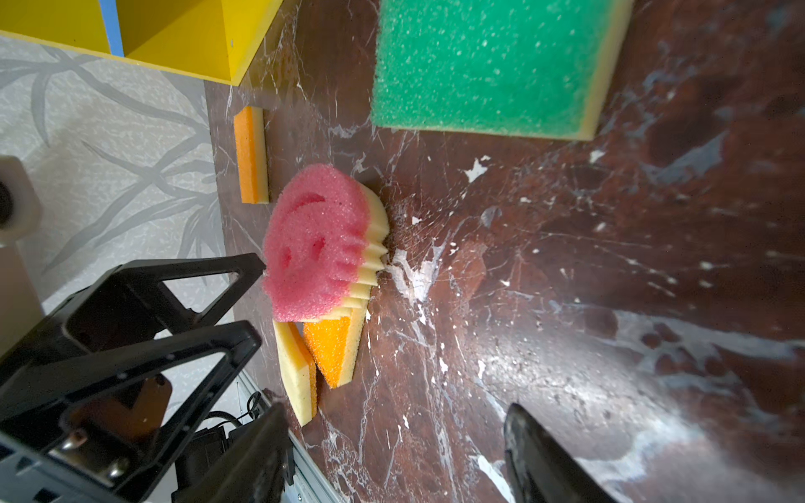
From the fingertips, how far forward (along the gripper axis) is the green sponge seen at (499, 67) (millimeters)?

About 67mm

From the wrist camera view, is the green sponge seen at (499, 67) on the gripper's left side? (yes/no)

No

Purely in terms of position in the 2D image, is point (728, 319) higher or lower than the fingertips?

Higher

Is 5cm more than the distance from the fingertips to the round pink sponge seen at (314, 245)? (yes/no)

No

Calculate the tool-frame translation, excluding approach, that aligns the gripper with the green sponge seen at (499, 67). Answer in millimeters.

40mm right and 99mm up

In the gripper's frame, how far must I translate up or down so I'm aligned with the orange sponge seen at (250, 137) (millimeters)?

49mm up

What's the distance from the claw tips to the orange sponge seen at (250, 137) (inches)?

About 15.1in

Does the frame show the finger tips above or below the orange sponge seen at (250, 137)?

Below

